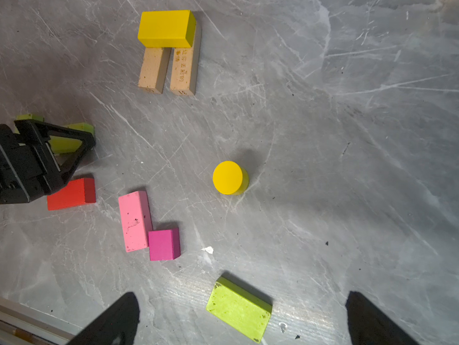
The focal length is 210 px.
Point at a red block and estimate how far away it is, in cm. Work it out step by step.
Position in the image: (77, 195)
Opposite edges: (47, 198), (95, 189)
Apparent span = sqrt((95 - 47)^2 + (198 - 189)^2) = 49 px
Physical span: about 6.3 cm
Distance from the camera = focal length * physical span / apparent span = 210 * 6.3 / 49 = 27.0 cm
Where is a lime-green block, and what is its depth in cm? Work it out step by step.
Position in the image: (232, 303)
Opposite edges: (211, 293), (266, 325)
Apparent span = sqrt((266 - 211)^2 + (325 - 293)^2) = 64 px
Physical span: about 5.9 cm
Distance from the camera = focal length * physical span / apparent span = 210 * 5.9 / 64 = 19.4 cm
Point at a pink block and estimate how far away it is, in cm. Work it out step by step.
Position in the image: (136, 221)
Opposite edges: (132, 192), (140, 248)
Apparent span = sqrt((140 - 132)^2 + (248 - 192)^2) = 57 px
Physical span: about 6.0 cm
Distance from the camera = focal length * physical span / apparent span = 210 * 6.0 / 57 = 22.1 cm
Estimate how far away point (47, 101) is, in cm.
30.2
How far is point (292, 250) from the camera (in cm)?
21.1
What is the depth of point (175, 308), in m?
0.236
